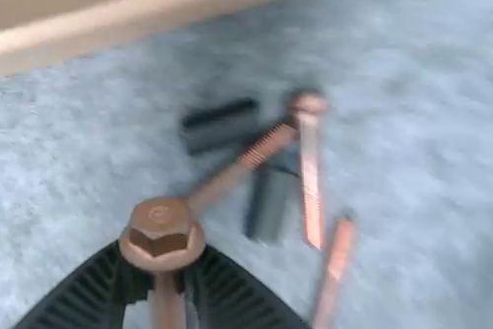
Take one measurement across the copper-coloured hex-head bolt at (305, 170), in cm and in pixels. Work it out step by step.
Real span ~ 6.8 cm
Endpoints: (303, 231), (309, 92)
Apparent span = sqrt((309 - 303)**2 + (231 - 92)**2) = 139 px
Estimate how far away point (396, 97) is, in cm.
21.3
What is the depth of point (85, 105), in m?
0.199
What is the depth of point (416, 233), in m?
0.229
